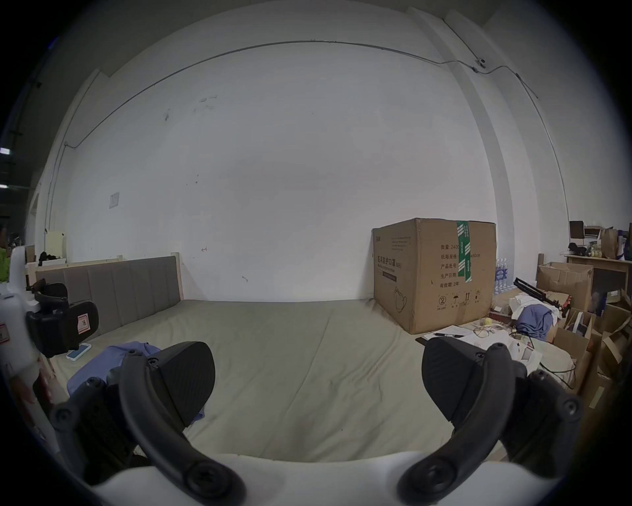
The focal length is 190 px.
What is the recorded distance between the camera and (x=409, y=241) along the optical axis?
2.428ft

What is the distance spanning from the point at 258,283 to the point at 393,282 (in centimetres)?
89.6

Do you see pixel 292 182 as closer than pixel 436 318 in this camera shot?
No

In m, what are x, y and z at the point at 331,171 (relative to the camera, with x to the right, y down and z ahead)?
(0.113, -0.582, 1.254)

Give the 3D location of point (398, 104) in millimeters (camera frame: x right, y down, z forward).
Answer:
(732, -1320, 1216)

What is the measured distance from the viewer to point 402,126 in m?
1.229

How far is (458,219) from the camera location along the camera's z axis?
126.8 cm

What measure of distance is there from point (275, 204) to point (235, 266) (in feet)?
1.733

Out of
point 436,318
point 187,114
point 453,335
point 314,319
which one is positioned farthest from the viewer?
point 187,114

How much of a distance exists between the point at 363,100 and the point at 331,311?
1.675 metres

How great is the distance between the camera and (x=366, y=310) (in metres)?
1.039

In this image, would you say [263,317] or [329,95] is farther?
[329,95]

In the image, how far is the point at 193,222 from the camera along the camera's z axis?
125.7 cm

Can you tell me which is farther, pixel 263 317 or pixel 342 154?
pixel 342 154

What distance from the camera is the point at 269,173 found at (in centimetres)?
125.0

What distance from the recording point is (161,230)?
4.100 ft

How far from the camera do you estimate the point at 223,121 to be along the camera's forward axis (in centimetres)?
122.3

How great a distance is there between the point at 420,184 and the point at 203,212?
5.582ft

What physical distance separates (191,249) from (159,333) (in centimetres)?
78.5

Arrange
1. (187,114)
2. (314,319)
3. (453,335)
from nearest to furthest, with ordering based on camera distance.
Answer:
(453,335) < (314,319) < (187,114)

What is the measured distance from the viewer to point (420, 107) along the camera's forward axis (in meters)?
1.212

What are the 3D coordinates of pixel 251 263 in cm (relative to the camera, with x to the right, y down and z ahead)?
(-45.3, 6.8, 127.9)

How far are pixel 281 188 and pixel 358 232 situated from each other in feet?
2.039
